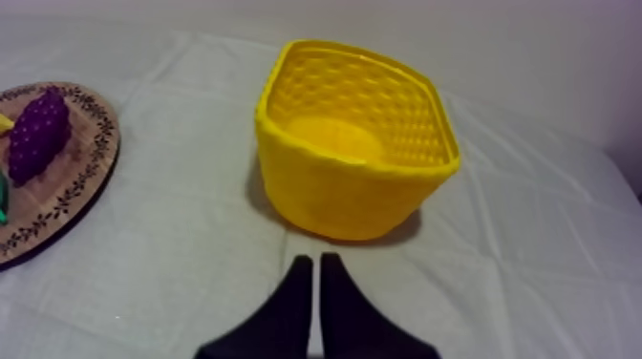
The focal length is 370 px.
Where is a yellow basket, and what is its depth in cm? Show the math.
Location: (373, 176)
Edge pixels: (256, 113), (448, 177)
Span in the image = √((448 - 256)² + (177 - 113)²) = 202 px
Actual span ≈ 16.2 cm
Depth = focal length · actual span / span in the image = 370 · 16.2 / 202 = 29.7 cm
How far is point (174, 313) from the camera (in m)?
0.255
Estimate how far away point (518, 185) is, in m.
0.498
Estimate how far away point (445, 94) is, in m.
0.645
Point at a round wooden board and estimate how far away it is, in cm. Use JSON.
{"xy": [48, 202], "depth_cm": 27.8}
